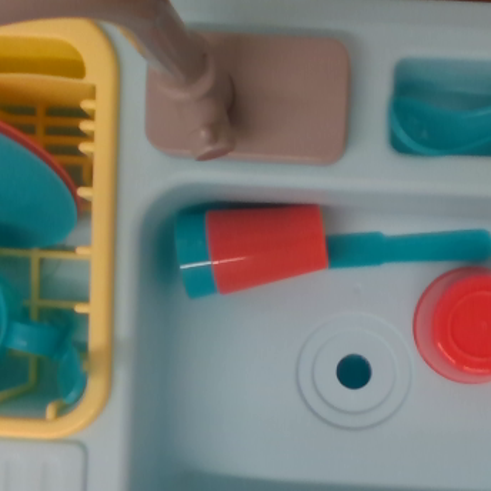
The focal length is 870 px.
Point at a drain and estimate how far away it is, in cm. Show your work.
Pixel: (356, 358)
Endpoints: (354, 314), (354, 427)
Apparent size = 427 - 314 = 113 px
True size ≈ 5.8 cm
Distance = focal length * true size / apparent size = 870 * 5.8 / 113 = 44.7 cm
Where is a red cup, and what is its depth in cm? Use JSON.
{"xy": [473, 317], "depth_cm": 39.6}
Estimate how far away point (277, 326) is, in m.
0.443
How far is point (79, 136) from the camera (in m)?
0.424
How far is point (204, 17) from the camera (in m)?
0.374
